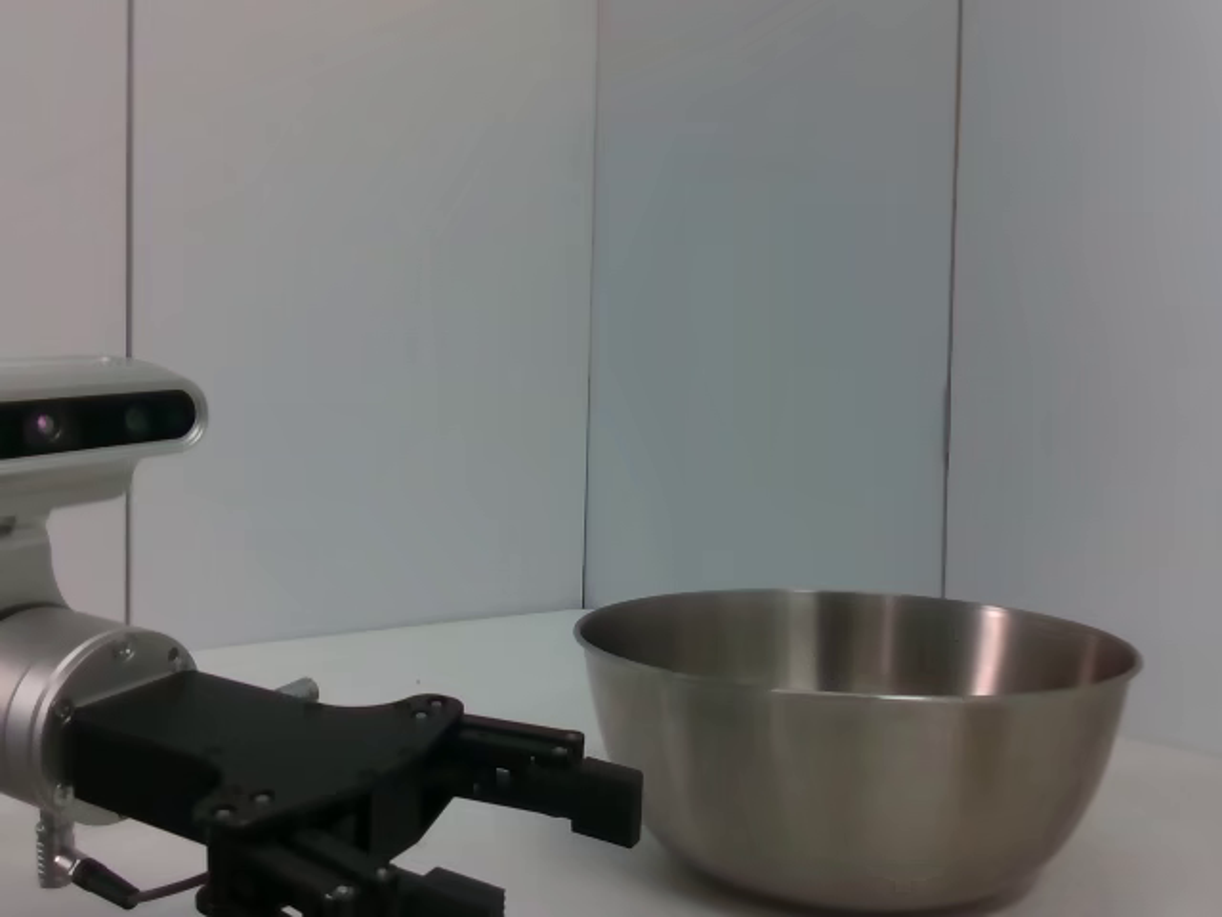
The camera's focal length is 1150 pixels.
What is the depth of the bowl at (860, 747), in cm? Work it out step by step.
Physical size ≈ 18.0 cm
Opposite edges: (604, 739), (1105, 764)
Size in the image = √((1105 - 604)² + (764 - 739)²) = 502 px
Depth = focal length · physical size / size in the image = 1150 · 18.0 / 502 = 41.2 cm
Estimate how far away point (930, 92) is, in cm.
77.8
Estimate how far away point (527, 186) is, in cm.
100.3
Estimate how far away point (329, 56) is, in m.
0.885
